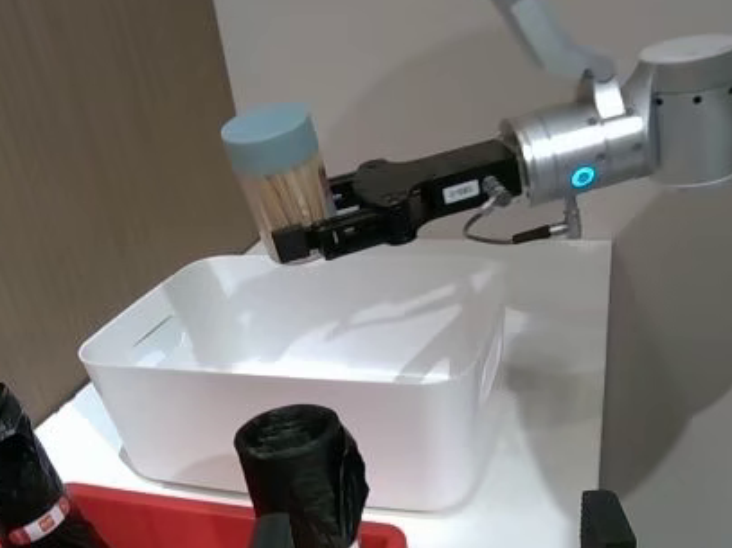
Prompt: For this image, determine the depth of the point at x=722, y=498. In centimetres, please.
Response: I'd say 102.4 cm.

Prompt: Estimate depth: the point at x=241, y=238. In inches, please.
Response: 39.1 in, roughly.

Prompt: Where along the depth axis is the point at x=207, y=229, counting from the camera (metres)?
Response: 0.914 m or so.

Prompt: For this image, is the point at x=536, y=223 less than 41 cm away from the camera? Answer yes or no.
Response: no

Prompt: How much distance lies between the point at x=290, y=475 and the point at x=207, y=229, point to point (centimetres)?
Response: Around 64.2 cm.

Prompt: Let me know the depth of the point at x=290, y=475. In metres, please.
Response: Roughly 0.310 m from the viewpoint.

